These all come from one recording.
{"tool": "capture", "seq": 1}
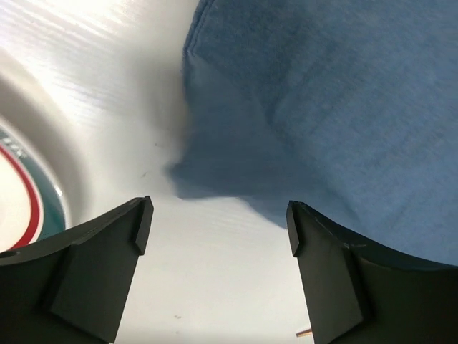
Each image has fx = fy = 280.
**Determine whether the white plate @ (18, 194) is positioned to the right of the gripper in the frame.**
Nope

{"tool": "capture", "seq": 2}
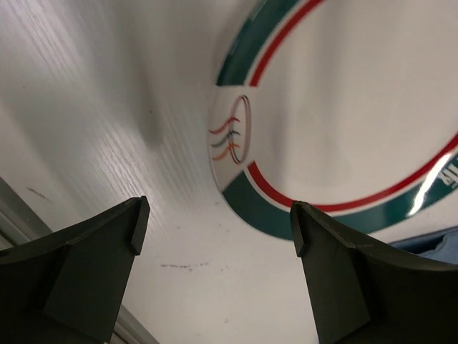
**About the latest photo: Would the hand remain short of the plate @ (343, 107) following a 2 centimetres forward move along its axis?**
Yep

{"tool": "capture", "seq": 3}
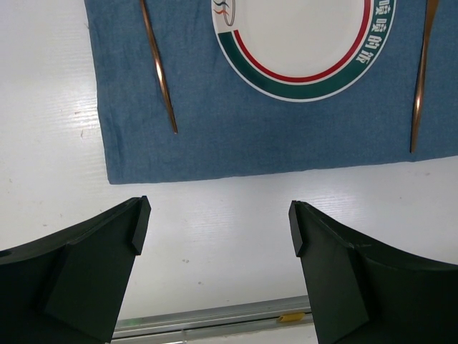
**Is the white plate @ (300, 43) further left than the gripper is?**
Nope

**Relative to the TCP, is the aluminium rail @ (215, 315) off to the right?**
Nope

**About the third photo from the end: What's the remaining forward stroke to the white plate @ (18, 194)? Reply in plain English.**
Projected onto the approach axis, the distance from the fingertips to the white plate @ (18, 194) comes to 2.6 centimetres.

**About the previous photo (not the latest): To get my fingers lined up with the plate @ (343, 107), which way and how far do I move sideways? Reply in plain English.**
The horizontal offset in the image from the tool tip to the plate @ (343, 107) is 7.4 centimetres to the right.

